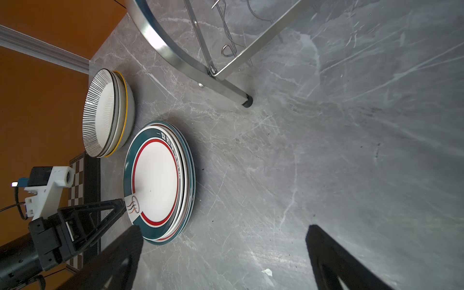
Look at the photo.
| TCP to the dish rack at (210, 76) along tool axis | 0.105 m. |
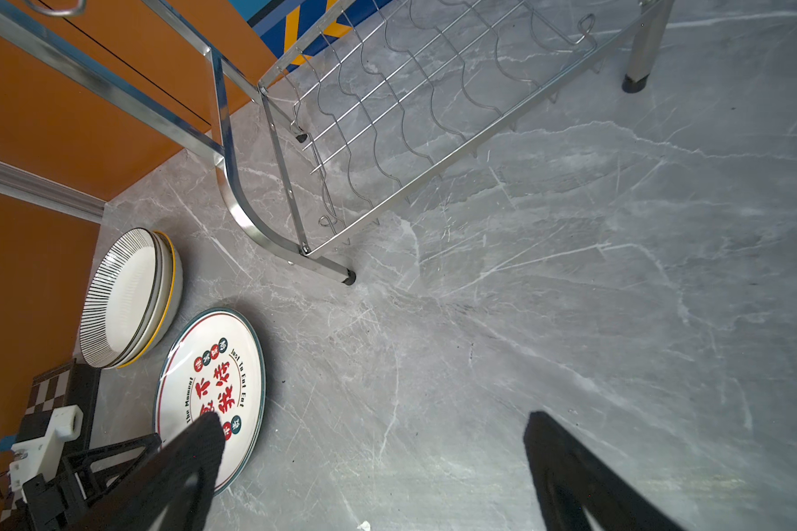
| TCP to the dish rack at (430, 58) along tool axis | 0.376 m. |
